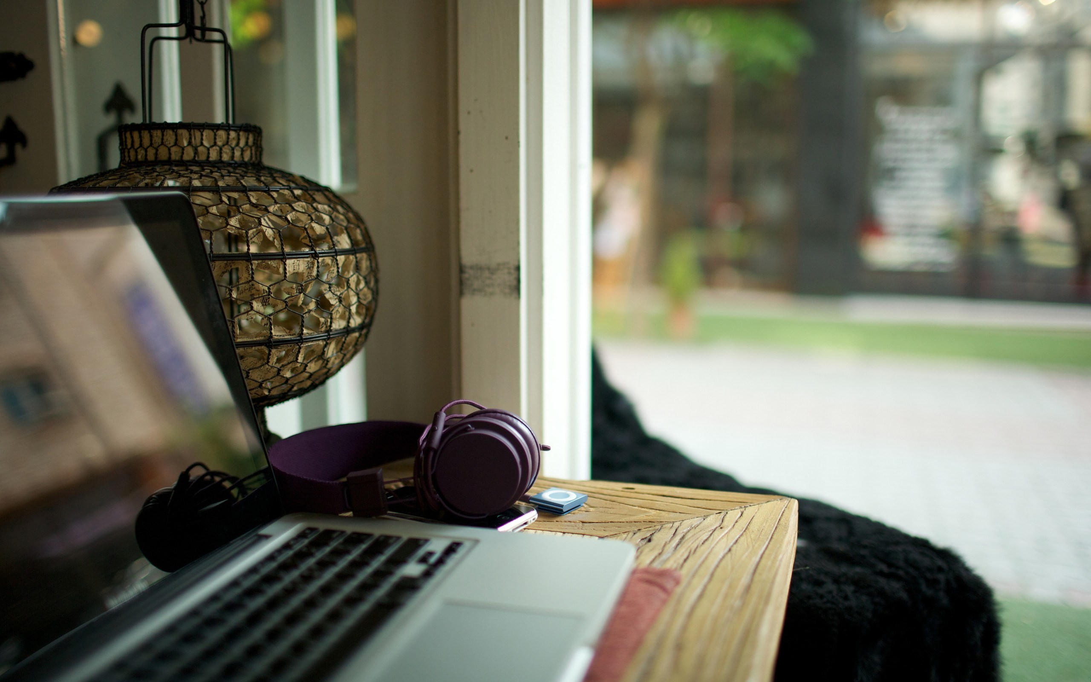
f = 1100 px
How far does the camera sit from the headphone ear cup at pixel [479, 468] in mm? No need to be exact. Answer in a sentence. The range from the camera to the headphone ear cup at pixel [479, 468] is 673mm.
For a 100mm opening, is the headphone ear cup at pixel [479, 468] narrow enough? Yes
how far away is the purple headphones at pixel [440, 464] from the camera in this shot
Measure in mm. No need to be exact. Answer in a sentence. The distance between the camera and the purple headphones at pixel [440, 464] comes out to 677mm.
